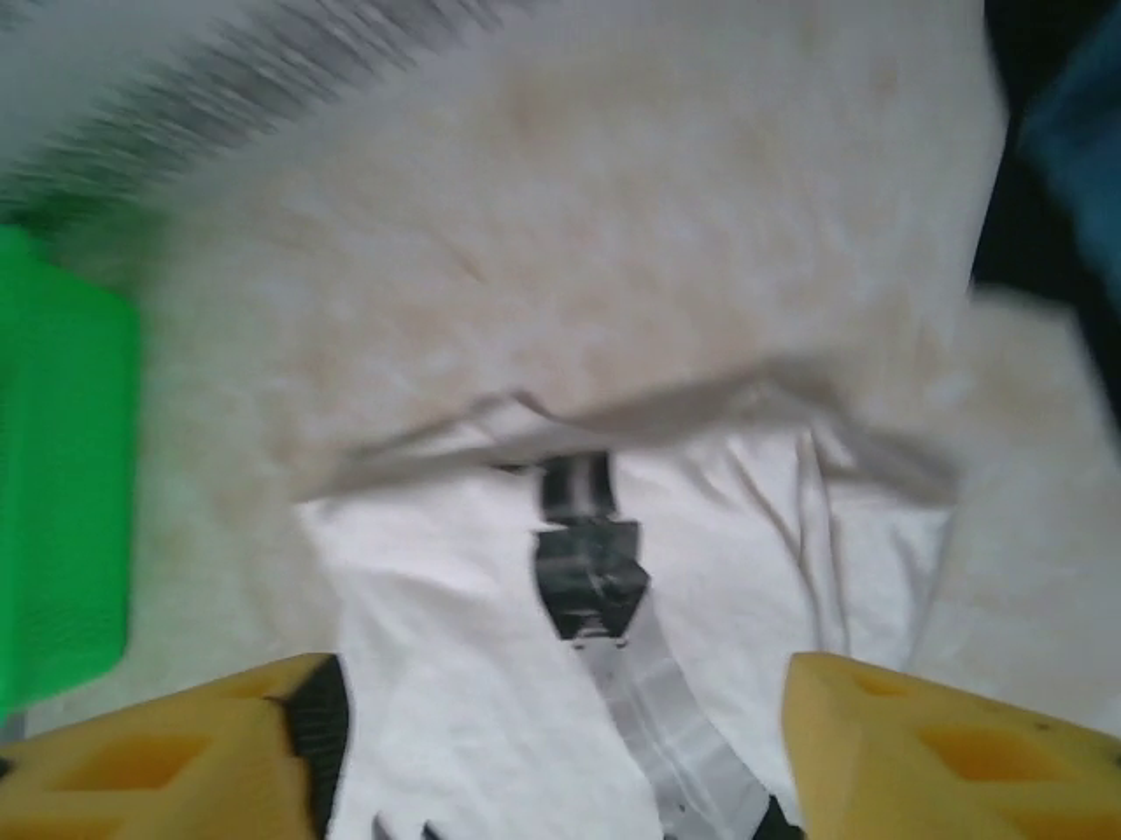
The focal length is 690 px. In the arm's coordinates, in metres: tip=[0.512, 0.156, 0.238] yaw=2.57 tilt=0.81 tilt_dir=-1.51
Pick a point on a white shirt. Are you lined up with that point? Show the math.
White shirt: at (456, 700)
Going straight down, the gripper lands at: (843, 596)
Gap right in the image ≈ -0.179 m
Gap up in the image ≈ -0.053 m
Image right, in the arm's axes = (cos(yaw), sin(yaw)) = (cos(2.57), sin(2.57)) = (-0.841, 0.541)
Image up, in the arm's axes = (-sin(yaw), cos(yaw)) = (-0.541, -0.841)
Move = gap right * image right + gap up * image up = -0.179 * (-0.841, 0.541) + (-0.053) * (-0.541, -0.841) = (0.179, -0.052) m
New position = tip + move = (0.512, 0.156) + (0.179, -0.052) = (0.691, 0.104) m
Distance to move = sqrt(0.179^2 + (-0.052)^2) = 0.186 m
Lined up (within 0.02 m)? 0.186 >= 0.02, so no
